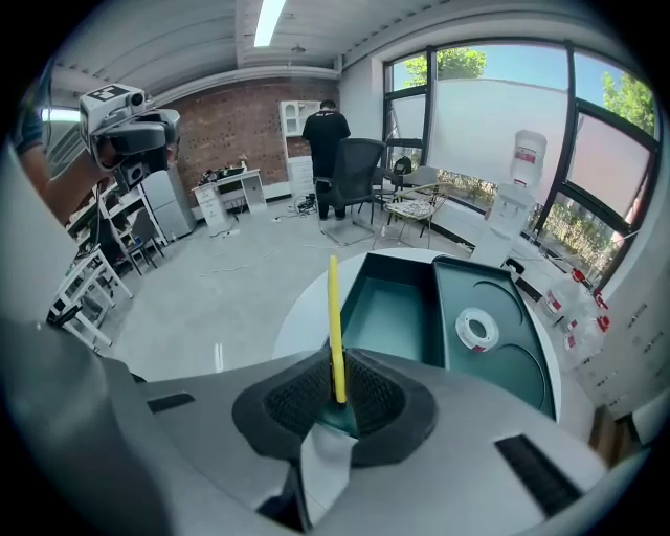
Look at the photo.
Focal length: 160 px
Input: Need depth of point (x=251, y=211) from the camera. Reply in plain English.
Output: Point (x=251, y=211) lies at roughly 324 cm from the camera.
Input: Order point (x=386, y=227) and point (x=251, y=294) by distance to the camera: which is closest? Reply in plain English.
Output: Between point (x=386, y=227) and point (x=251, y=294), the one more in the foreground is point (x=251, y=294).
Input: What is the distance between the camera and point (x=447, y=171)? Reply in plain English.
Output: The camera is separated from point (x=447, y=171) by 208 cm.
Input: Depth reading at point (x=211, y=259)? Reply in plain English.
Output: The depth of point (x=211, y=259) is 192 cm.
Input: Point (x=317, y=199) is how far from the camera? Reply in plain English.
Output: The camera sees point (x=317, y=199) at a depth of 199 cm.
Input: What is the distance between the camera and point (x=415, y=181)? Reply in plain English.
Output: Point (x=415, y=181) has a depth from the camera of 213 cm.
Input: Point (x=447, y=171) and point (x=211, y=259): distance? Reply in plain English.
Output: Taking depth into account, point (x=447, y=171) and point (x=211, y=259) are 395 cm apart.
